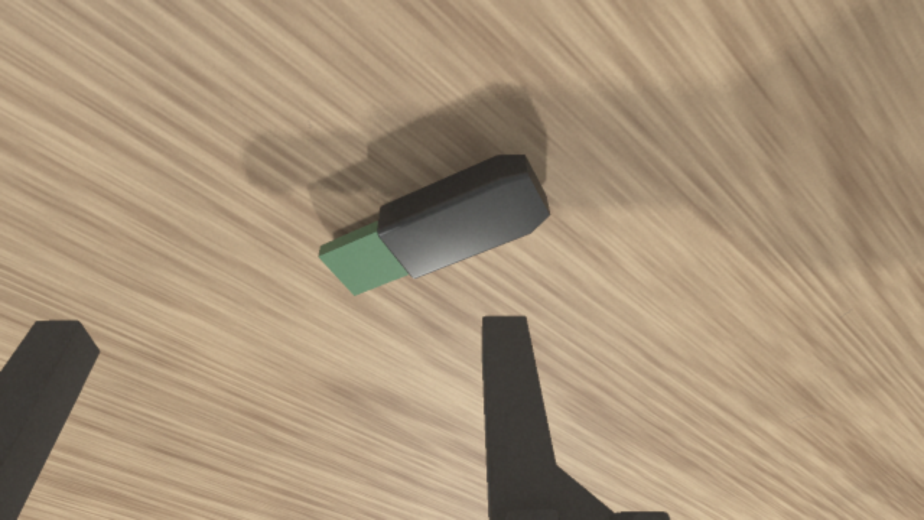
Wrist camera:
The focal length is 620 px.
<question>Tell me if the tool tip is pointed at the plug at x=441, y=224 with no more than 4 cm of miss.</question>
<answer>Yes.</answer>
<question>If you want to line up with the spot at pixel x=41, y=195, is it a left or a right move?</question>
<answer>Left.</answer>
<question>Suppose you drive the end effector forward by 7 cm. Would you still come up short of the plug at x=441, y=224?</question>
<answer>No.</answer>
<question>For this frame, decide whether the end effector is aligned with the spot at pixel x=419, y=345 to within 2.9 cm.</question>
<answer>No.</answer>
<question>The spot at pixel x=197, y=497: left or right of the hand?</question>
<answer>Left.</answer>
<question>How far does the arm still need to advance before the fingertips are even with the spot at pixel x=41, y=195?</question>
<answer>4.9 cm.</answer>
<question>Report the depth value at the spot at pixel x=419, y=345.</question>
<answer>19.4 cm.</answer>
